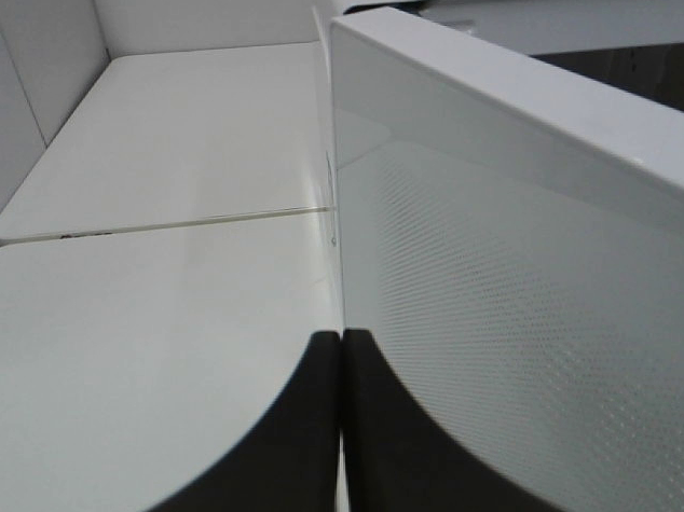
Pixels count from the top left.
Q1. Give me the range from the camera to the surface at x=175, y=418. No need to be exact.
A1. About 38 centimeters from the camera.

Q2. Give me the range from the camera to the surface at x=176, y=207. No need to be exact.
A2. About 60 centimeters from the camera.

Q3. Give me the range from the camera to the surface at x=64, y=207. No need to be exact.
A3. About 62 centimeters from the camera.

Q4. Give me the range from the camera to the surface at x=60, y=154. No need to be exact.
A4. About 73 centimeters from the camera.

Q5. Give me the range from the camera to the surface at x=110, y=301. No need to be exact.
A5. About 48 centimeters from the camera.

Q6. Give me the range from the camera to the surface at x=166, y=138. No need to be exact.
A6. About 75 centimeters from the camera.

